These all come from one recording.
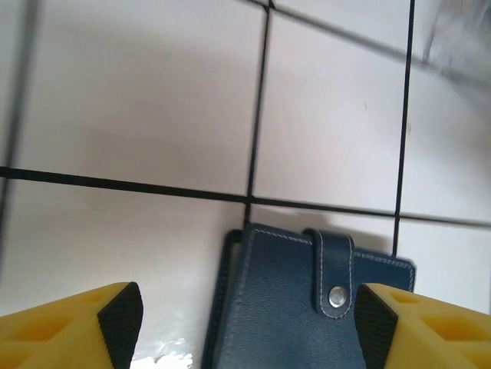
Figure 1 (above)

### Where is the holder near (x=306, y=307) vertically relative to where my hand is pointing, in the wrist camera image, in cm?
4.4 centimeters down

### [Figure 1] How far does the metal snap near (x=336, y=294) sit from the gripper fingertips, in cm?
Roughly 7.0 centimeters

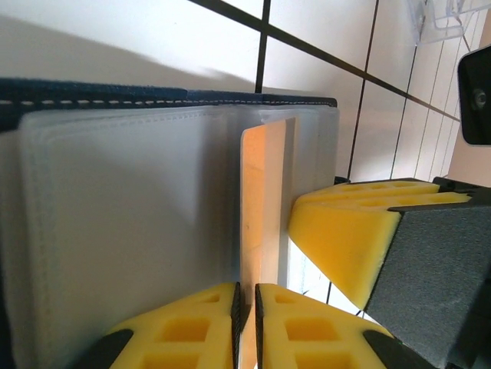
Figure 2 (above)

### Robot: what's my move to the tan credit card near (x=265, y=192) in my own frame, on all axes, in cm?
0.6 centimeters to the right / 2.4 centimeters up / 2.4 centimeters forward

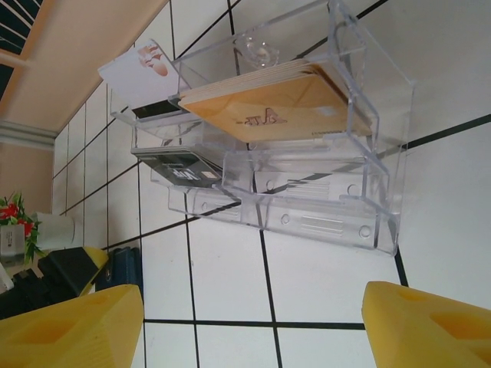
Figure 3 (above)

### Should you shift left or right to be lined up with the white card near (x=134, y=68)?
Left

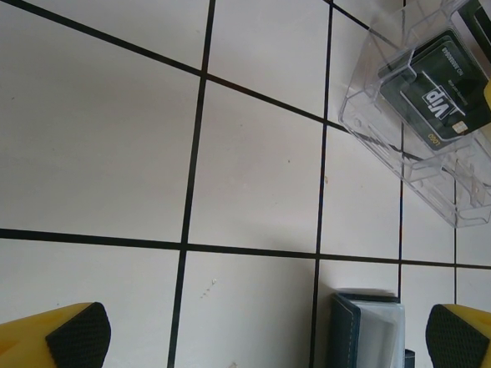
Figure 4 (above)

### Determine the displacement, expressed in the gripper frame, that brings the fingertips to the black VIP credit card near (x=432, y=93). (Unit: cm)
12.3 centimeters to the right / 3.5 centimeters up / 18.5 centimeters forward

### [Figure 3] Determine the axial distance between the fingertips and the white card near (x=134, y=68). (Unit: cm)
Roughly 14.7 centimeters

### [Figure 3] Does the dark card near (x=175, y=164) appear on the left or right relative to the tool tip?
Left

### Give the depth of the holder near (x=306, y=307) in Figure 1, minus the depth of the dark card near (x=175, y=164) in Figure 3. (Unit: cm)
-8.8 centimeters

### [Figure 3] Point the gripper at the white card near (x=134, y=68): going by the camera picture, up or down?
Up

